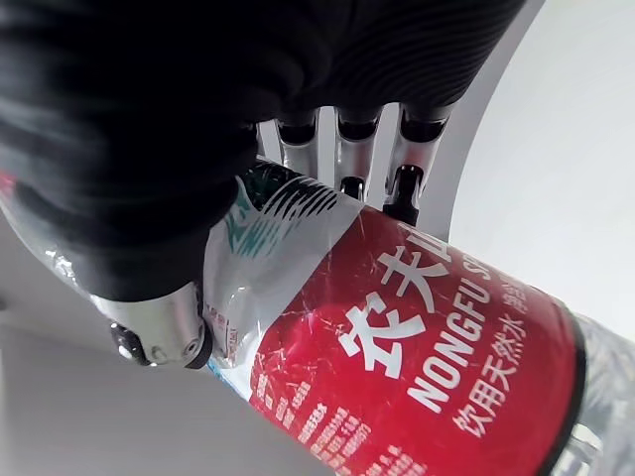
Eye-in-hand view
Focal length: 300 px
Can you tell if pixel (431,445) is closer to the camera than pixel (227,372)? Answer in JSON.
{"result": true}
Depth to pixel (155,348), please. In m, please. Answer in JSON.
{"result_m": 0.080}
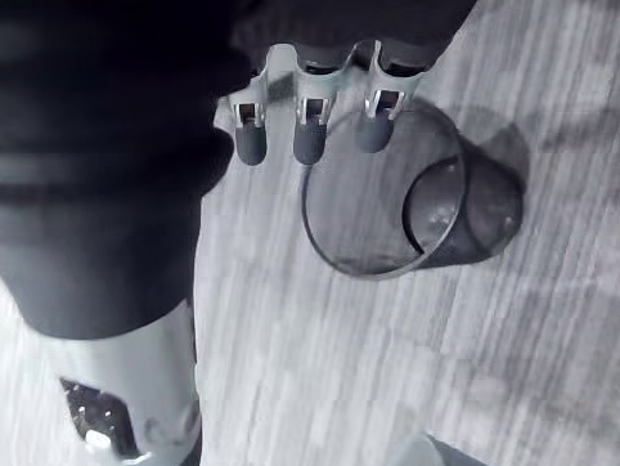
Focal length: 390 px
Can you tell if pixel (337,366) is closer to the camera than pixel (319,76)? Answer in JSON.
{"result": false}
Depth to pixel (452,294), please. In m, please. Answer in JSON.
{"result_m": 0.672}
